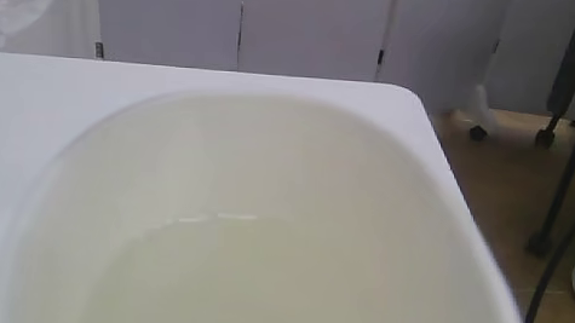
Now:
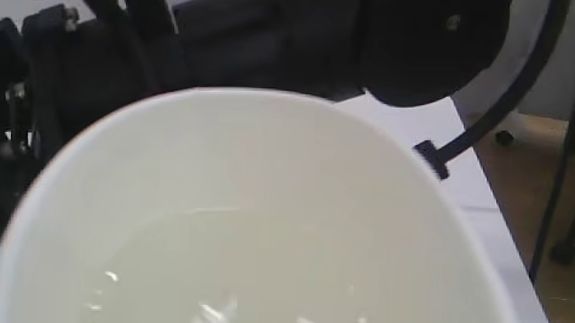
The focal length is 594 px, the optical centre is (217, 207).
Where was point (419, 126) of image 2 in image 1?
[387, 126]
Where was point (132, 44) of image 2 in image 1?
moved
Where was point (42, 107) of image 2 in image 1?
moved
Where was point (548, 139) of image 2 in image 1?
[519, 133]
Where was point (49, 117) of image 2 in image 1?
moved
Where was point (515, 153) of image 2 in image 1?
[487, 148]
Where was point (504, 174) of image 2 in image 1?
[477, 170]
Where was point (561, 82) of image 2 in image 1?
[529, 78]
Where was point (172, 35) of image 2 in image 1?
moved
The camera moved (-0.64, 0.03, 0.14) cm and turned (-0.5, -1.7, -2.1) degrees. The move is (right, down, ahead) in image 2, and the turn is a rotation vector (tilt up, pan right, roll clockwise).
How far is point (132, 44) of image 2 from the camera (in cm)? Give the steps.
Same point in image 1: it moved, so can't triangulate
Estimated depth ≈ 20.5 cm
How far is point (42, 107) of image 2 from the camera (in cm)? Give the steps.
Same point in image 1: it moved, so can't triangulate
Estimated depth ≈ 20.7 cm
